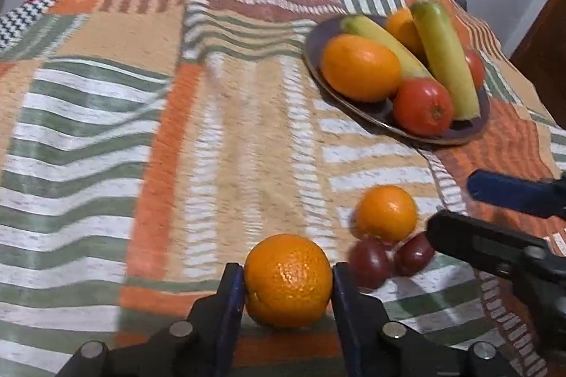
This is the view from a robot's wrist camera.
The true width of the large orange near column 287, row 271 is thirty-three millimetres.
Between the red tomato near column 422, row 103 and the large orange near column 287, row 271, the one closer to the camera is the large orange.
Measured from the camera, the closer of the patchwork striped cloth near column 124, row 145 and the dark round plate near column 378, row 114 is the patchwork striped cloth.
